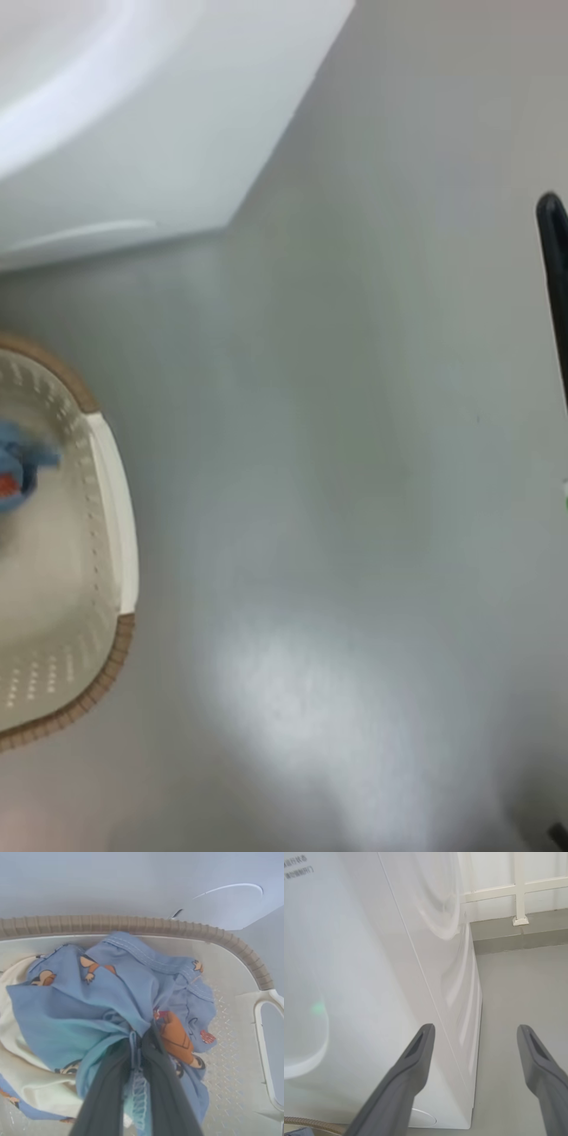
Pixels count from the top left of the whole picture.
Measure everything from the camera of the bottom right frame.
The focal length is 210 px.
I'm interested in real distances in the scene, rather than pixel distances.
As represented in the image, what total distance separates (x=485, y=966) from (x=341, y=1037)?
74.8cm

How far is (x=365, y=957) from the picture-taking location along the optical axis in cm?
17.8

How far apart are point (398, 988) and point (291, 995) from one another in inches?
5.56

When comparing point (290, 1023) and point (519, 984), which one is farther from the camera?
point (519, 984)

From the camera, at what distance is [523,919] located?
38.13 inches

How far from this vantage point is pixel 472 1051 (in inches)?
17.95

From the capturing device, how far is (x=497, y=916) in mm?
1057

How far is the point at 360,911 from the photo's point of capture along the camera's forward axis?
157 millimetres

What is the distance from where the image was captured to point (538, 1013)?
0.58 metres

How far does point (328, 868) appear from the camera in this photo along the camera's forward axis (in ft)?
0.47

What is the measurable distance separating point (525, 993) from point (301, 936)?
0.66m

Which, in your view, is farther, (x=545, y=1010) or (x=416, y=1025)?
(x=545, y=1010)

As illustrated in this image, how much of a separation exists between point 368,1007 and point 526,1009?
546 millimetres

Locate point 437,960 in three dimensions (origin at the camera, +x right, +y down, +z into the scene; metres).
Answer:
(0.015, -0.042, 0.278)

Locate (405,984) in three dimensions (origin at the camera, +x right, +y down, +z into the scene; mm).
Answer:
(-18, -9, 196)

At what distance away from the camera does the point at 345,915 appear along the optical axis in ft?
0.53

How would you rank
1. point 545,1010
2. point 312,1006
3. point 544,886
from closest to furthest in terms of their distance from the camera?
point 312,1006
point 545,1010
point 544,886
